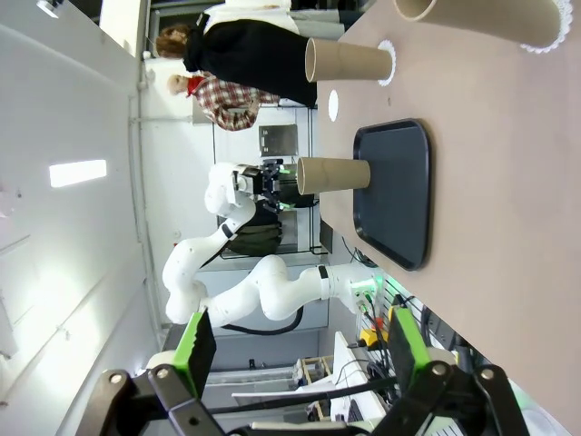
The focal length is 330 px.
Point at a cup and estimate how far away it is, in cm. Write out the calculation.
Pixel: (320, 174)
Edges: (333, 158), (333, 190)
Size in the image = 190 − 158 = 32 px
Physical size ≈ 6.9 cm
Depth = focal length × physical size / size in the image = 330 × 6.9 / 32 = 71.2 cm
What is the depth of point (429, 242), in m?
0.521
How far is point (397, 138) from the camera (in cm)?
58.0
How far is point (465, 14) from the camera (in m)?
0.197
